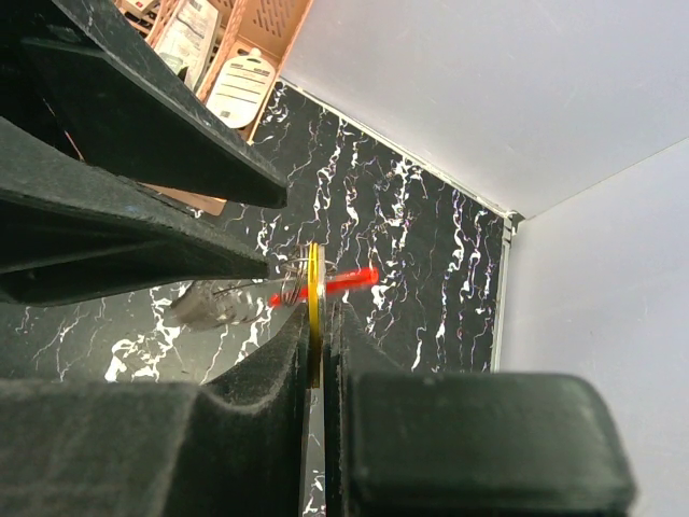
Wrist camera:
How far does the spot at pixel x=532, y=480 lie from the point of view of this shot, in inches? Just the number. 1.2
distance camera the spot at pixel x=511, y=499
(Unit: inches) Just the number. 1.2
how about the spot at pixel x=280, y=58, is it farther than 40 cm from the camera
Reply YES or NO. YES
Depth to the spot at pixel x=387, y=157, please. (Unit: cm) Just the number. 76.8
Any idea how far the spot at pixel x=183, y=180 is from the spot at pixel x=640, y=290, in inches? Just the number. 25.2
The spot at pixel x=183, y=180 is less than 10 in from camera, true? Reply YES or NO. YES
